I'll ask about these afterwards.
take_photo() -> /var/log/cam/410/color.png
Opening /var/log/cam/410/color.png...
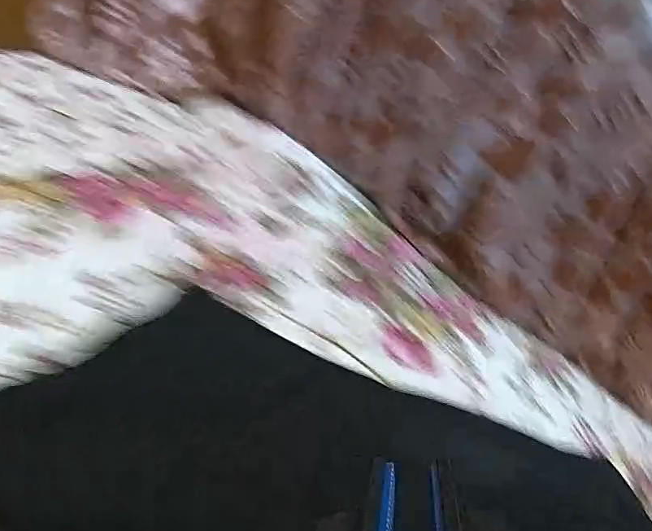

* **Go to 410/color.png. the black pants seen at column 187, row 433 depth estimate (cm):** 22.2
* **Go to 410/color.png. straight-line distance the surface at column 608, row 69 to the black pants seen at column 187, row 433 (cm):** 52.4
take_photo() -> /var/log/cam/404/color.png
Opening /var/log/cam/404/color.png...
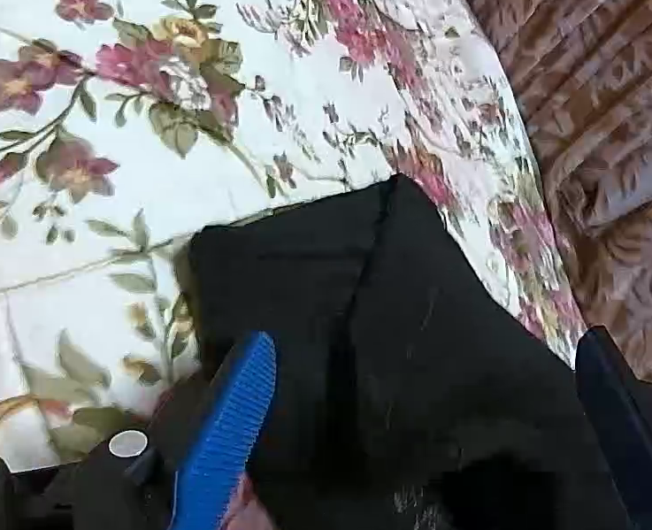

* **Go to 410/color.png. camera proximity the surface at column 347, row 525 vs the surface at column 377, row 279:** surface at column 347, row 525
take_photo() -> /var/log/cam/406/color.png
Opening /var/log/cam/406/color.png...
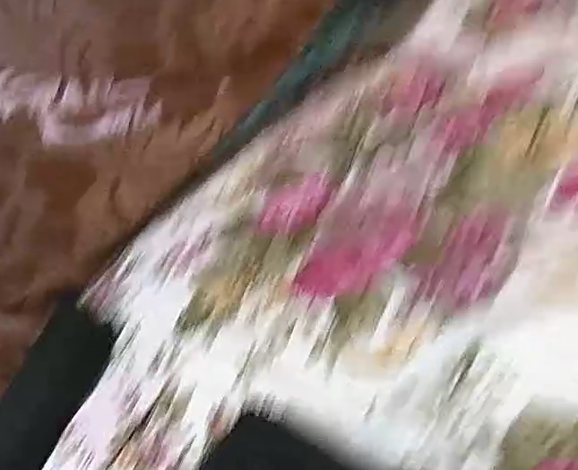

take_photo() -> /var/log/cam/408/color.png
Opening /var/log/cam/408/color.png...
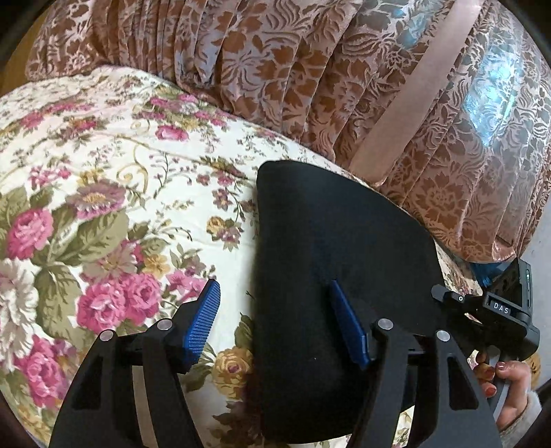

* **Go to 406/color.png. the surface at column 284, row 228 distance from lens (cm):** 30.8
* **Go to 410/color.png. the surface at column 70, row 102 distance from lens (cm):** 50.7
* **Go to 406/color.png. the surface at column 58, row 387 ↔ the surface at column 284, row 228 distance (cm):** 19.5
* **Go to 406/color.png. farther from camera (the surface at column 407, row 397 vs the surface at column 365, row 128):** surface at column 365, row 128
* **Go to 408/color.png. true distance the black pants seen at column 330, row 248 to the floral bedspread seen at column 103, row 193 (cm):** 20.3
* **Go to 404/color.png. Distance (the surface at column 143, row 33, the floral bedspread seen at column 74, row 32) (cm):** 2.9
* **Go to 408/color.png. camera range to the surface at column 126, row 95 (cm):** 28.0
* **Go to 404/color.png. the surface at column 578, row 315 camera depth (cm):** 54.4
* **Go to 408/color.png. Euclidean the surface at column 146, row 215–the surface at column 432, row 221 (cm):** 79.8
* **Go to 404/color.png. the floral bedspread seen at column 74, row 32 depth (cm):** 14.1
